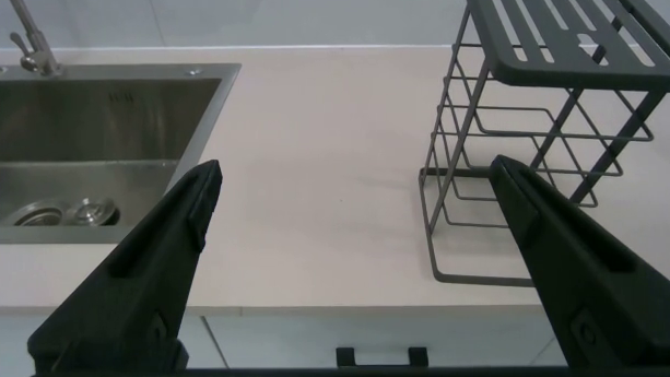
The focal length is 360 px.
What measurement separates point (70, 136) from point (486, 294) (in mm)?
751

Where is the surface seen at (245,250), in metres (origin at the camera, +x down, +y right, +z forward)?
(0.062, -0.089, 0.352)

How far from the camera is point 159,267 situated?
81 millimetres

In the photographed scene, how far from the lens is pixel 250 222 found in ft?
1.242

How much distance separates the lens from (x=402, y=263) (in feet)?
1.123

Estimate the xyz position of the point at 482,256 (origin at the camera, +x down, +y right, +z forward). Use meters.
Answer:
(0.066, 0.143, 0.347)

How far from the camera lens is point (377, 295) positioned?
0.317 metres

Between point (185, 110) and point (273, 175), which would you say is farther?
point (185, 110)

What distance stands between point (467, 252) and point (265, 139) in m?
0.295

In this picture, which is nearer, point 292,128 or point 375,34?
point 292,128

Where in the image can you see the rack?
(552, 132)

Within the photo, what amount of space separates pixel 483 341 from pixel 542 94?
0.426 metres

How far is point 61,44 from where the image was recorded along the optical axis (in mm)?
716

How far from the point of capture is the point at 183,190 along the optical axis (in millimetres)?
107

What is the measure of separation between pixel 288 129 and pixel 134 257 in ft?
1.424

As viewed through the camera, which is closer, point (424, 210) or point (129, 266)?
point (129, 266)

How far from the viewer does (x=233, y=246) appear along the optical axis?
1.165 ft

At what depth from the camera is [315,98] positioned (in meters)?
0.572
